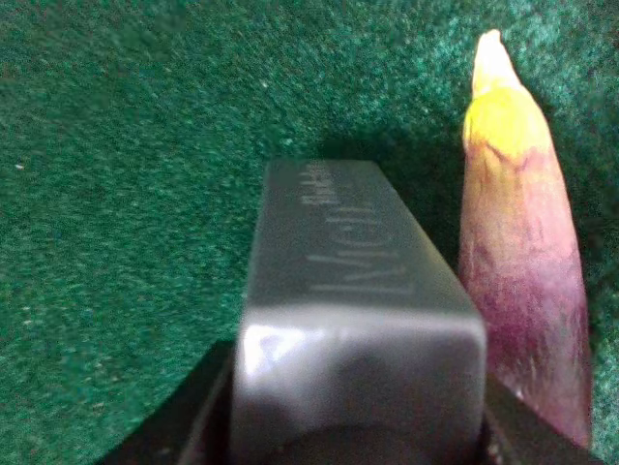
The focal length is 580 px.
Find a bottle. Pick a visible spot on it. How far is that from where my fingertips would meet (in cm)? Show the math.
Where the fingertips would meet: pixel (330, 378), depth ~ 12.4 cm
Bottle: pixel (356, 291), depth ~ 8.5 cm
Forward = object depth - fingertip depth = 8.5 - 12.4 = -3.9 cm
Right of the fingertips ~ 0.3 cm
Down from the fingertips ~ -2.2 cm
Total distance = sqrt(forward**2 + right**2 + down**2) = sqrt((-3.9)**2 + 0.3**2 + (-2.2)**2) = 4.5 cm
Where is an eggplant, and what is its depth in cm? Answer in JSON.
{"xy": [523, 280], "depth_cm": 15.0}
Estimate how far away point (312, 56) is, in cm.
17.0
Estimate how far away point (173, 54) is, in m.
0.171
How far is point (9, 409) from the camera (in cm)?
18.6
